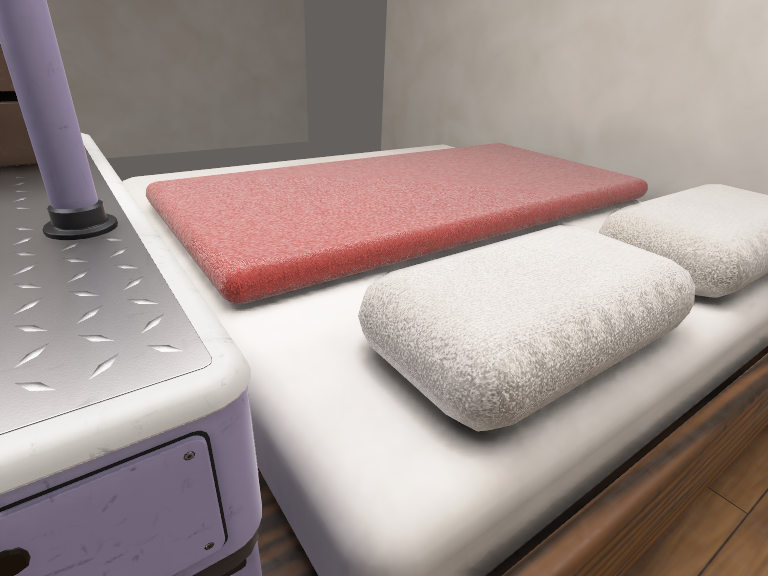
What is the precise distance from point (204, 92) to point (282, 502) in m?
4.59

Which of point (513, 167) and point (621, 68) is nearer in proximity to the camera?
point (513, 167)

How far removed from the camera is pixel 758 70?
186.1 centimetres

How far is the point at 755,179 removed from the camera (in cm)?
195.5

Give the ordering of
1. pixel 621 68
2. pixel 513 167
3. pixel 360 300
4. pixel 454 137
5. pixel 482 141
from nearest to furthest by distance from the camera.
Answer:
1. pixel 360 300
2. pixel 513 167
3. pixel 621 68
4. pixel 482 141
5. pixel 454 137

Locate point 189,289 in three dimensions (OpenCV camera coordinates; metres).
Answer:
(-0.127, 0.001, 0.300)

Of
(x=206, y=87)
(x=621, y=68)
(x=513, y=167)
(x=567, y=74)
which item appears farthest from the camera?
(x=206, y=87)

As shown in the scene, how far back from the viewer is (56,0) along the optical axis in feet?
11.90

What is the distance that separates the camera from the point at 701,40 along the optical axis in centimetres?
199.1

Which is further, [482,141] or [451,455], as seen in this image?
[482,141]

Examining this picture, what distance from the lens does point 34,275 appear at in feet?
0.99

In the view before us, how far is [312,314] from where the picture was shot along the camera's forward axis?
1.08m

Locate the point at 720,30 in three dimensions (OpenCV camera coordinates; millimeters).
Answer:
(1409, -1078, 1929)

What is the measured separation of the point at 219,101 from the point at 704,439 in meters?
4.84

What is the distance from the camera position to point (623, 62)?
227.0 cm

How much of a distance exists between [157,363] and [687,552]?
1.42 m

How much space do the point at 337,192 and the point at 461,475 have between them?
1149 mm

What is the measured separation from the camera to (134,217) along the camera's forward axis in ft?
1.32

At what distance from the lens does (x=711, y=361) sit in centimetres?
111.3

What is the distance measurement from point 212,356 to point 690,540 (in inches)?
56.22

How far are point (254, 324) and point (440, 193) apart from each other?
0.92 meters

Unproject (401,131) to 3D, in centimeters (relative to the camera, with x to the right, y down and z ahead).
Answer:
(14.4, -129.0, 379.7)

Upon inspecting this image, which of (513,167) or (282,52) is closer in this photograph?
(513,167)
